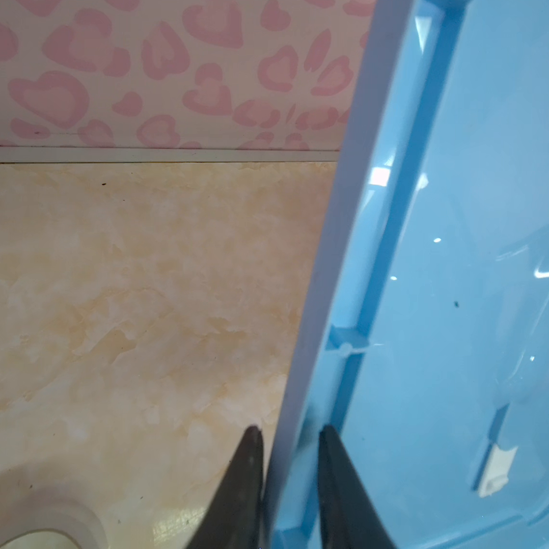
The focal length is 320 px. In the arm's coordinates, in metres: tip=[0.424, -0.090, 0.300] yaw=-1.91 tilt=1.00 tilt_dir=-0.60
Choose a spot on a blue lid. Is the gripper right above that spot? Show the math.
Blue lid: pixel (488, 363)
Going straight down, the gripper lands at: (285, 446)
Gap right in the image ≈ 0.084 m
Gap up in the image ≈ 0.026 m
Image right, in the arm's axes = (cos(yaw), sin(yaw)) = (cos(-1.91), sin(-1.91)) = (-0.333, -0.943)
Image up, in the arm's axes = (-sin(yaw), cos(yaw)) = (0.943, -0.333)
Move = gap right * image right + gap up * image up = 0.084 * (-0.333, -0.943) + 0.026 * (0.943, -0.333) = (-0.003, -0.088) m
Target = tip + move = (0.424, -0.090) + (-0.003, -0.088) = (0.421, -0.178) m
Distance to move = sqrt((-0.003)^2 + (-0.088)^2) = 0.088 m
Lined up (within 0.02 m)? 0.088 >= 0.02, so no
